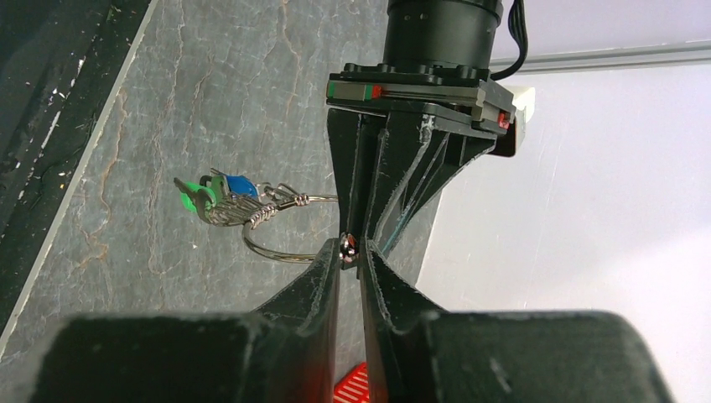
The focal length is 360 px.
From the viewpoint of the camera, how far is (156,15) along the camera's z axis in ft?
1.086

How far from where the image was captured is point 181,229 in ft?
1.249

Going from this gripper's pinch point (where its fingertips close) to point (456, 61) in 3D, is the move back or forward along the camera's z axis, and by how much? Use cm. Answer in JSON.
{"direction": "forward", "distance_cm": 2.6}

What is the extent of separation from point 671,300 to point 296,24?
750mm

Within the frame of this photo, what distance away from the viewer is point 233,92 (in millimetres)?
404

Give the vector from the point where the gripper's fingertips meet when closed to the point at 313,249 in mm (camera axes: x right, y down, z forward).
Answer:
(-59, 54, 401)

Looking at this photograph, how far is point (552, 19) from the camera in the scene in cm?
70.5

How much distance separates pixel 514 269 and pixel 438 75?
69.3 cm

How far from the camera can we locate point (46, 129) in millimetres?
281

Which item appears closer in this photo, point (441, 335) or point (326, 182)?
point (441, 335)

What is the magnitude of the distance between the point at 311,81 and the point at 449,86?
1.214ft

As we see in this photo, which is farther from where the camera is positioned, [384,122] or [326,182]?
[326,182]

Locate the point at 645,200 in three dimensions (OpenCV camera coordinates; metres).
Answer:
(0.546, -0.004, 0.671)

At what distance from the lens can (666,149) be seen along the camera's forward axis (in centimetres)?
67.4

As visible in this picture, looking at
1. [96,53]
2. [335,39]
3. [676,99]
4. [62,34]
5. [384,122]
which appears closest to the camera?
[384,122]

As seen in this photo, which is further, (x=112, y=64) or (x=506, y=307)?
(x=506, y=307)

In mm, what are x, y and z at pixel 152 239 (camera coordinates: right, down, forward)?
(-201, 37, 357)

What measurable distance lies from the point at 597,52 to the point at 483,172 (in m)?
0.334

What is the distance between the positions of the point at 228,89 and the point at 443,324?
1.366 feet

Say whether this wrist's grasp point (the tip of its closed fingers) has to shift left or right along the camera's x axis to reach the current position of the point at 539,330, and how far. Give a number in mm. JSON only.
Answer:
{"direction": "right", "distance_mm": 19}

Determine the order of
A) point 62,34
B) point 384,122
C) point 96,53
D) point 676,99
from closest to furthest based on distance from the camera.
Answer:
point 384,122 < point 62,34 < point 96,53 < point 676,99

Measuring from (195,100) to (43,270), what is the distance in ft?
0.661

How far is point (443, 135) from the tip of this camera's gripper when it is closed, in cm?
7.1

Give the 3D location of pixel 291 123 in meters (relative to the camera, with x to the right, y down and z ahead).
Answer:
(-0.083, -0.104, 0.479)

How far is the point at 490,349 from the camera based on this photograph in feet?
0.106

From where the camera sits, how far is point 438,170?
0.663ft

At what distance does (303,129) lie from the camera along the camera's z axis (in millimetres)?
499
